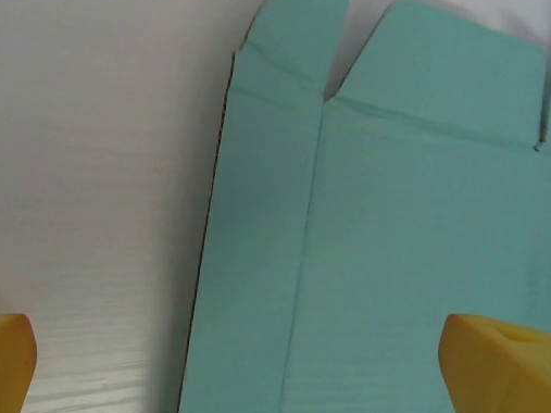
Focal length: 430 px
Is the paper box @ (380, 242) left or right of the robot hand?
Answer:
right
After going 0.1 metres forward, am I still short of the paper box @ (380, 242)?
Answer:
no
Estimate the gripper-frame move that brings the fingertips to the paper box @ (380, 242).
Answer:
0.052 metres right, then 0.021 metres down, then 0.065 metres forward
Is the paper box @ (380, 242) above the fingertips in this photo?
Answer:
yes
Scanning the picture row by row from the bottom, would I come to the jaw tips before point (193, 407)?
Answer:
no
